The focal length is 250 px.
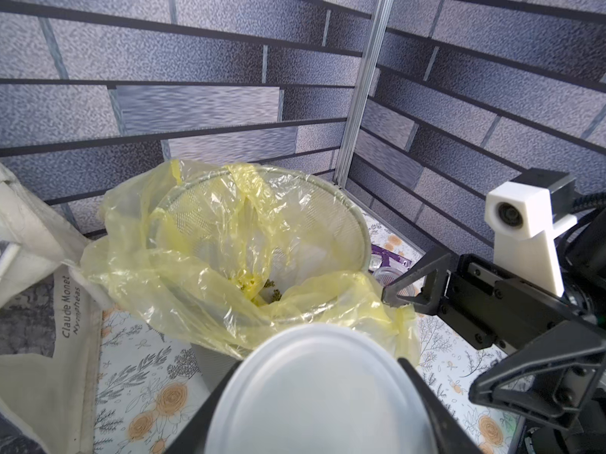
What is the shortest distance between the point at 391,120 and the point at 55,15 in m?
0.72

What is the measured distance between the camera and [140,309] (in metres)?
0.19

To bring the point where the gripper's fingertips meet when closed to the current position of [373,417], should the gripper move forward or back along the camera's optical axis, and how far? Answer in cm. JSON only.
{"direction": "back", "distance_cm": 3.2}

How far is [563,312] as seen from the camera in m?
0.16

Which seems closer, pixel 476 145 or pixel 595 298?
pixel 595 298

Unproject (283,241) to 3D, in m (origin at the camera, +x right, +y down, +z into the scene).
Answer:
(-0.029, 0.020, 0.395)

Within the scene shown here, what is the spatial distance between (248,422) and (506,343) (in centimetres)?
23.3

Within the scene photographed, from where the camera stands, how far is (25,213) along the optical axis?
13.04 inches

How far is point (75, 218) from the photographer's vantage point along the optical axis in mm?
523

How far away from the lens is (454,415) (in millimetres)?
65

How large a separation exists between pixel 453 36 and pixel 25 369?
0.90 m

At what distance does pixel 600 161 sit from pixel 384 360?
0.67m

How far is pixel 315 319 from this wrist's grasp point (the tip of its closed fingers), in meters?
0.11

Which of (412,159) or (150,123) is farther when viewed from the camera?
(412,159)

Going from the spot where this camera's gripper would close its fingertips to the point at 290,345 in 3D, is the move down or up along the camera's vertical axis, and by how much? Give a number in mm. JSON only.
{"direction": "up", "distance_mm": 17}

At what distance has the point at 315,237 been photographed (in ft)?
1.25

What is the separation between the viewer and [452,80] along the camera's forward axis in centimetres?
59.8

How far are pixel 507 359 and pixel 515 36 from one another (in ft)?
2.07

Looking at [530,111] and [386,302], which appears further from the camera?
[530,111]

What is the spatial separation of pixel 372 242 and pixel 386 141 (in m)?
0.31

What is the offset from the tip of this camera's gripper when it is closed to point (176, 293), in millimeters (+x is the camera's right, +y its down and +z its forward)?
(-100, -3, 104)

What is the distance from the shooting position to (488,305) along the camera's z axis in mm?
214

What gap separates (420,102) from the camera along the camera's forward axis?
673mm

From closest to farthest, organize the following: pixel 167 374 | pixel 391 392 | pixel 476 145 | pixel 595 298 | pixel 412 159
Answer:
1. pixel 391 392
2. pixel 595 298
3. pixel 167 374
4. pixel 476 145
5. pixel 412 159

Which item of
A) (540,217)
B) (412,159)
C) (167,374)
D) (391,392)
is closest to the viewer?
(391,392)

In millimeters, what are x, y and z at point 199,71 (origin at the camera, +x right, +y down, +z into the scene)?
(-204, -288, 516)

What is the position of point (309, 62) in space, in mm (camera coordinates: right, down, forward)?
(18, -396, 655)
